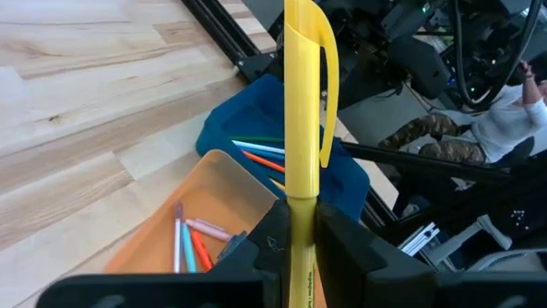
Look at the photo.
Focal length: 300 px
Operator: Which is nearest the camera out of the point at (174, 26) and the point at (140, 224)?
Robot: the point at (140, 224)
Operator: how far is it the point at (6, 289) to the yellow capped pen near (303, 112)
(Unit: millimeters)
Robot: 282 mm
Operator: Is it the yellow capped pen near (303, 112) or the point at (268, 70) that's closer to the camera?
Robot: the yellow capped pen near (303, 112)
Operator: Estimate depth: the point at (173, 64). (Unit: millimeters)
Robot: 473 mm
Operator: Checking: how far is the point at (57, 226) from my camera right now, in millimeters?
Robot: 268 mm
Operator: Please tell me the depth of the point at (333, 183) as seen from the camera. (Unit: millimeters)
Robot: 541 mm
